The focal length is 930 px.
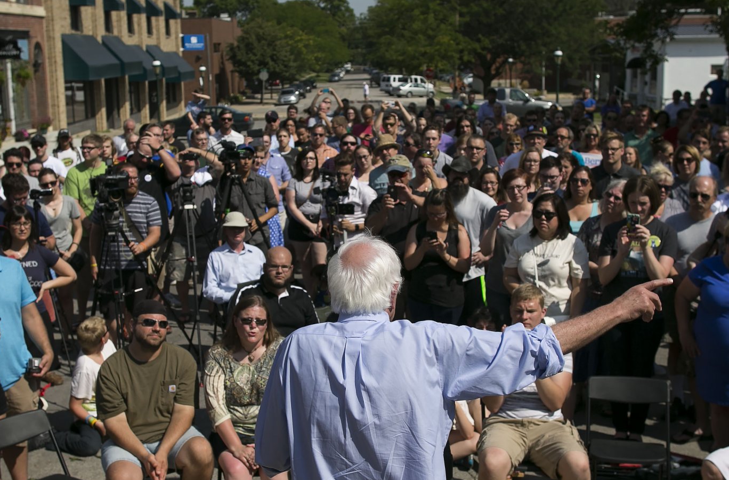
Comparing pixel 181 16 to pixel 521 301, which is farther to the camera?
pixel 181 16

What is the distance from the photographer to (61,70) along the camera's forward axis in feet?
107

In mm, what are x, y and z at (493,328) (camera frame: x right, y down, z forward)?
(781, 535, 5608)

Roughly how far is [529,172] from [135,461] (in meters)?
4.67

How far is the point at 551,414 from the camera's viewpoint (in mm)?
5125

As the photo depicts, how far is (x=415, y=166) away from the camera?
912 cm

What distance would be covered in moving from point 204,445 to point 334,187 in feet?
12.8

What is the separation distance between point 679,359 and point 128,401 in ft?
13.1

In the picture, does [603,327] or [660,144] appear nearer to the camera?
[603,327]

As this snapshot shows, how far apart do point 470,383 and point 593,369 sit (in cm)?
386

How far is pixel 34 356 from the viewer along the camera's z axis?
6.08 m

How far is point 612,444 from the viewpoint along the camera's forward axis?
17.4 ft

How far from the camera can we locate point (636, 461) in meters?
5.06

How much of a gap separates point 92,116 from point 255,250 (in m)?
32.1

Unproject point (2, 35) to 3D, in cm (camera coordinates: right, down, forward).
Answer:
(-1096, -617, 2815)

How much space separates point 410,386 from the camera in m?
2.72

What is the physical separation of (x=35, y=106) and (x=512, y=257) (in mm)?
27731

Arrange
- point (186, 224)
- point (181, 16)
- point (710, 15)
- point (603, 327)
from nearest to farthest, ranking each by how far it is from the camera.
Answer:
1. point (603, 327)
2. point (186, 224)
3. point (710, 15)
4. point (181, 16)

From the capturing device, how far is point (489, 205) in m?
7.18

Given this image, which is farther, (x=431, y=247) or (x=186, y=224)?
(x=186, y=224)

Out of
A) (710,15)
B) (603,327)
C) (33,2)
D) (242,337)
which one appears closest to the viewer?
(603,327)

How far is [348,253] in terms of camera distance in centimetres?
288

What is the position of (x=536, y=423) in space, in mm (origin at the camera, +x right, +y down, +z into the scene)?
(944, 1007, 5068)
